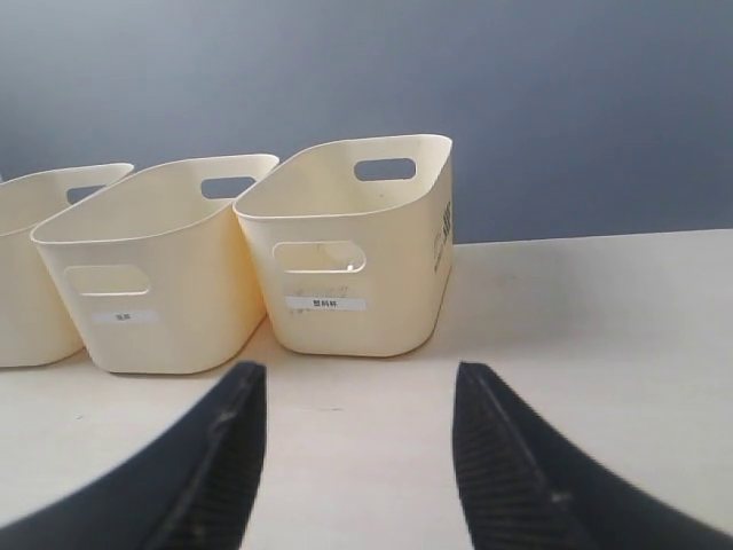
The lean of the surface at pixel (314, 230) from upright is 6 degrees.
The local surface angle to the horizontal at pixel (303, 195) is 83 degrees.
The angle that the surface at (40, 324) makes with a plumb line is 5 degrees.
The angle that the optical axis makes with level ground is 26 degrees.
